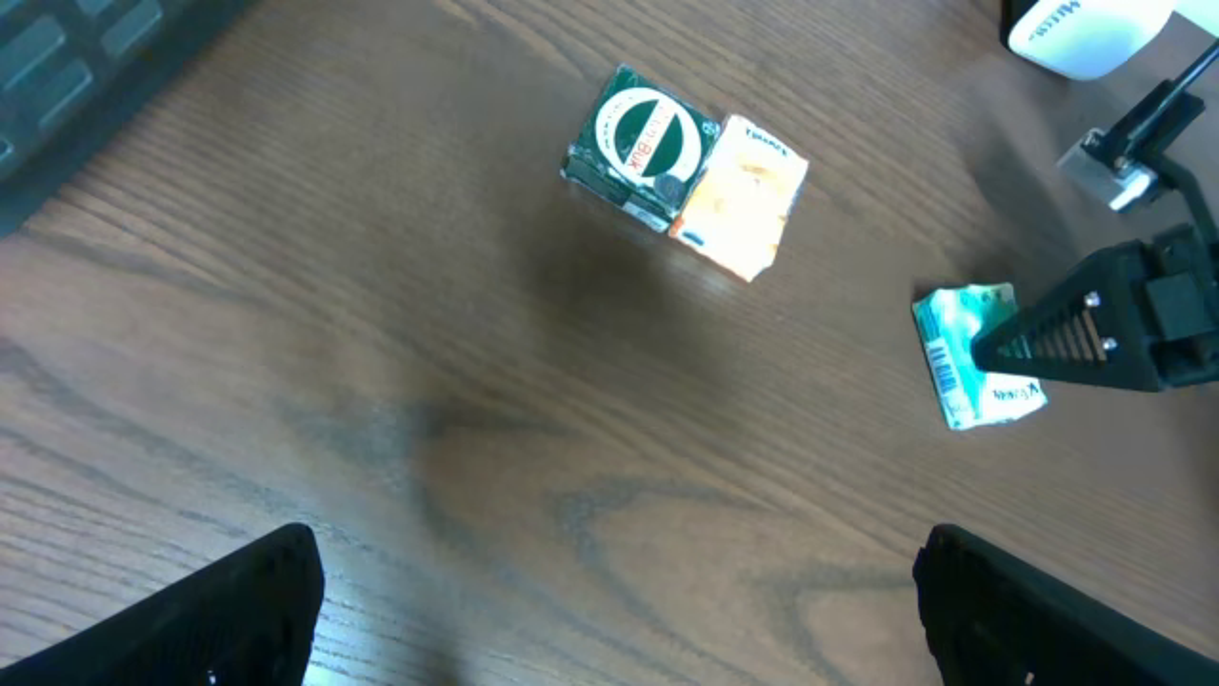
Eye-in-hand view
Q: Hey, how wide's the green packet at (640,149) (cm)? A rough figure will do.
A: 6 cm
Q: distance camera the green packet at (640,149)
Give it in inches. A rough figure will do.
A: 12 in
